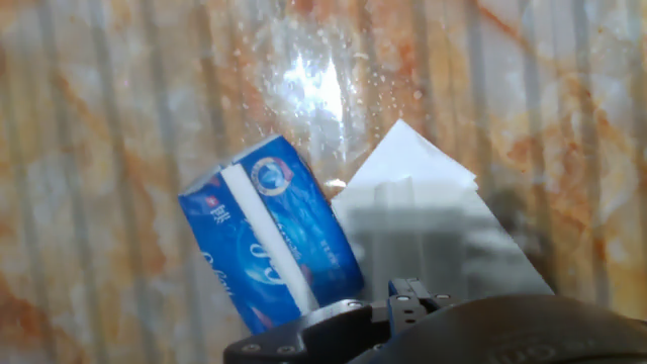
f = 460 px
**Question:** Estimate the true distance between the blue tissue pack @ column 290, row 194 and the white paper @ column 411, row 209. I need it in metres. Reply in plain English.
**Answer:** The distance of the blue tissue pack @ column 290, row 194 from the white paper @ column 411, row 209 is about 0.111 m.

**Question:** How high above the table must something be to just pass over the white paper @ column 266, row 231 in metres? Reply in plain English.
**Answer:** Measured up from the table, the highest point of the white paper @ column 266, row 231 is at 0.057 m.

